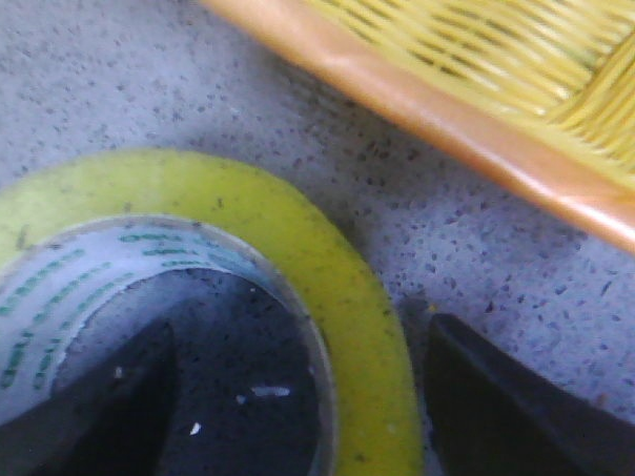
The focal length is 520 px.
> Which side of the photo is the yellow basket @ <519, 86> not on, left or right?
left
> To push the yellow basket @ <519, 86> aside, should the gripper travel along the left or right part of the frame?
right
